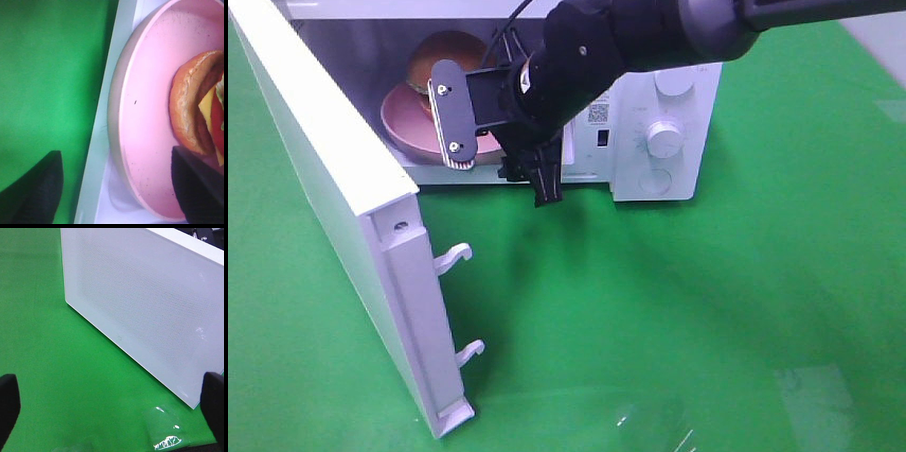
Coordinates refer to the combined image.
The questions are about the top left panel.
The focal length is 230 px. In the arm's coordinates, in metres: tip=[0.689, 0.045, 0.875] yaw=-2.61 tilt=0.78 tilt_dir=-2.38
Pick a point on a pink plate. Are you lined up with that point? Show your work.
Pink plate: at (151, 107)
Where the gripper would land if lowered vertically: (27, 124)
Offset right in the picture ≈ 0.102 m
Offset up in the picture ≈ 0.005 m
Picture right, in the arm's axes = (cos(yaw), sin(yaw)) = (cos(-2.61), sin(-2.61)) = (-0.862, -0.507)
Picture up, in the arm's axes = (-sin(yaw), cos(yaw)) = (0.507, -0.862)
Move = offset right · picture right + offset up · picture up = 0.102 · (-0.862, -0.507) + 0.005 · (0.507, -0.862) = (-0.085, -0.056) m
Target = tip + move = (0.689, 0.045) + (-0.085, -0.056) = (0.604, -0.011) m
Distance to move = √((-0.085)² + (-0.056)²) = 0.102 m
Lined up (within 0.02 m)? 0.102 ≥ 0.02, so no
